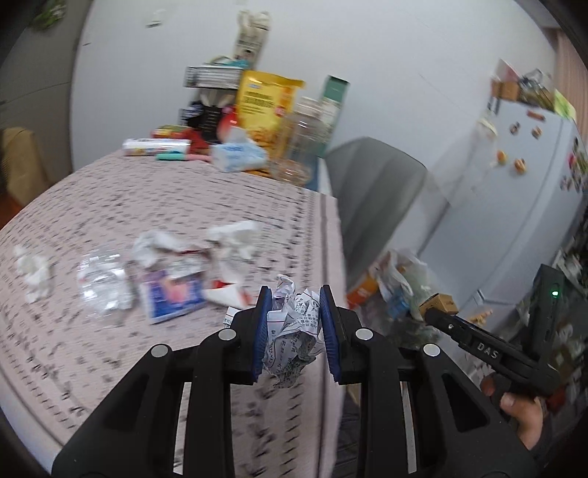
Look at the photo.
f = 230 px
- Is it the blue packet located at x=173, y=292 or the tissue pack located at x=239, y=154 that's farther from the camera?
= tissue pack
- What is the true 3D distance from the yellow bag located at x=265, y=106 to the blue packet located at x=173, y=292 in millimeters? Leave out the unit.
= 633
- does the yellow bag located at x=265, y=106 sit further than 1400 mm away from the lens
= no
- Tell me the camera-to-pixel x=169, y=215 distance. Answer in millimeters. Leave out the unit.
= 348
